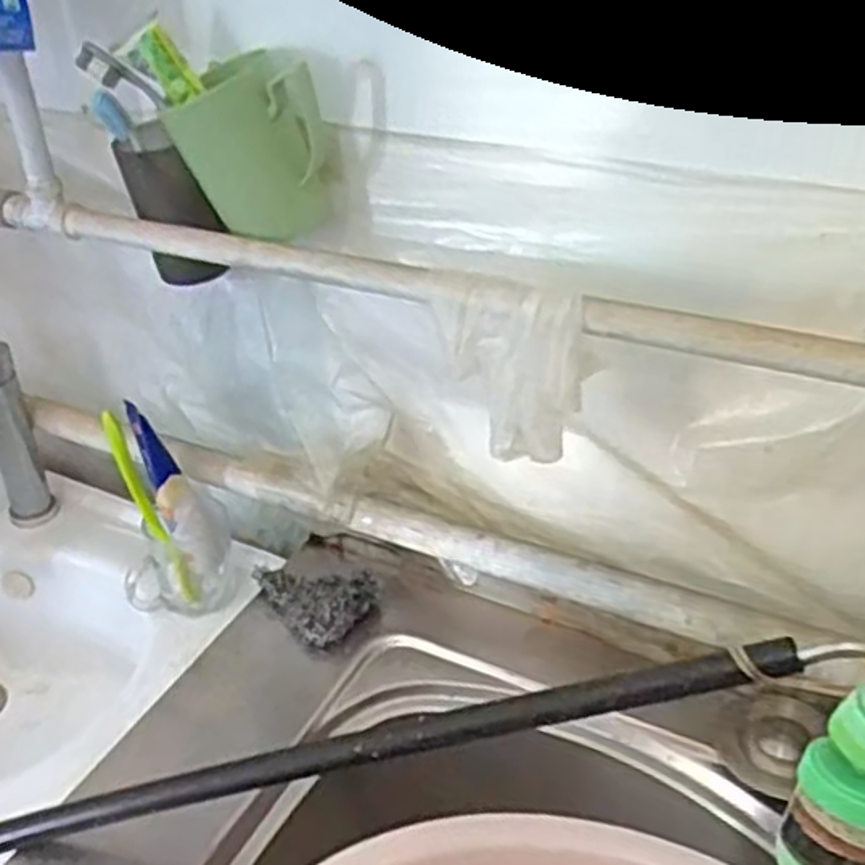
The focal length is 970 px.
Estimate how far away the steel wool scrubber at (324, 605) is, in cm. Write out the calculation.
Opposite edges: (259, 594), (380, 598)
True size ≈ 10.3 cm
Size in the image = sqrt((380 - 259)^2 + (598 - 594)^2) = 121 px
Depth = focal length * true size / size in the image = 970 * 10.3 / 121 = 82.6 cm
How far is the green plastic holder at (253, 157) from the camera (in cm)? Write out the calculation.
Opposite edges: (259, 49), (259, 239)
True size ≈ 13.4 cm
Size in the image = 239 - 49 = 190 px
Depth = focal length * true size / size in the image = 970 * 13.4 / 190 = 68.4 cm
